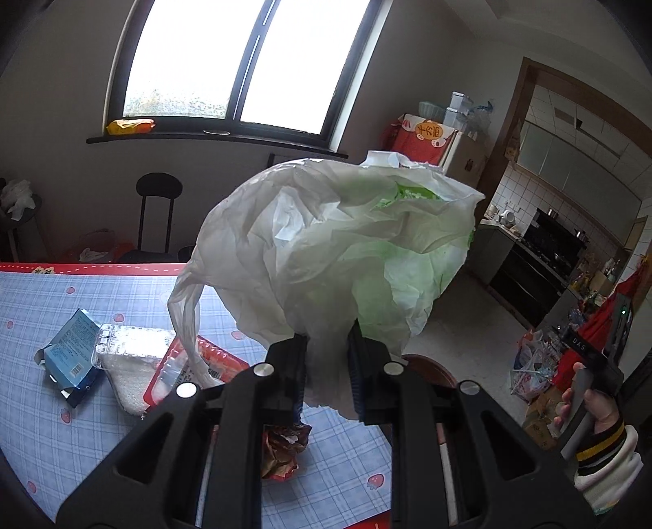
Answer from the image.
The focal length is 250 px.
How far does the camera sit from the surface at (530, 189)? ~99.5 in.
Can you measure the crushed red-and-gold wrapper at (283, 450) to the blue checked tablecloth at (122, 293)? ~18.5 in.
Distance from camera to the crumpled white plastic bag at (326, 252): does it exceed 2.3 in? Yes.
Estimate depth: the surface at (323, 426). ~13.8 in.
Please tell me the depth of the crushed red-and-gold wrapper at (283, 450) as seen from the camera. ~10.7 in.
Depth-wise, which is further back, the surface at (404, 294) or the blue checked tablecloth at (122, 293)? The blue checked tablecloth at (122, 293).
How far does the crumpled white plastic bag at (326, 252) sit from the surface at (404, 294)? ~1.5 in.
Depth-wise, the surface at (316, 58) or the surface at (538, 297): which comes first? The surface at (316, 58).
